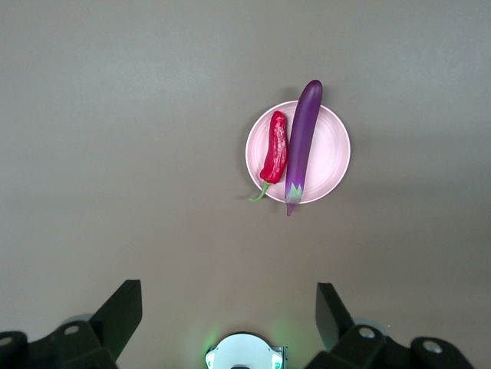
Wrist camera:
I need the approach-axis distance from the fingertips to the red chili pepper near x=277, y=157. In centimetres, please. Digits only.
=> 40.0
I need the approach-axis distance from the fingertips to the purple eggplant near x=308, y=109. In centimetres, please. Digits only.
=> 35.8
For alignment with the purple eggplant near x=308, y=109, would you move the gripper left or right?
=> right
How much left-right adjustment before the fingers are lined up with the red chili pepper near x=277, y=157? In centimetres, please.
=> right by 6.4
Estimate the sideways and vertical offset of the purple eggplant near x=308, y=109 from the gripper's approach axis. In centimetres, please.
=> right by 11.2, up by 16.5
